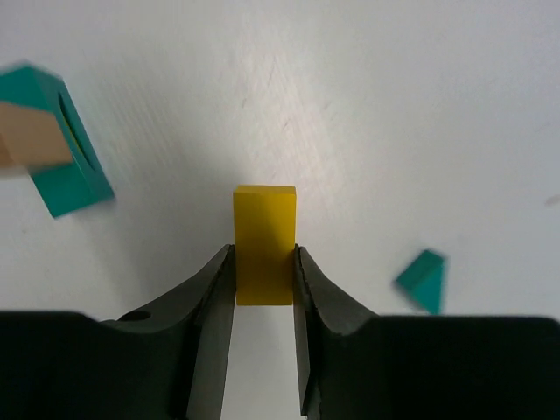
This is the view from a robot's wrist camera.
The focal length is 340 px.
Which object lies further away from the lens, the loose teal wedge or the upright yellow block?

loose teal wedge

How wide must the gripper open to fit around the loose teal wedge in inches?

1.2

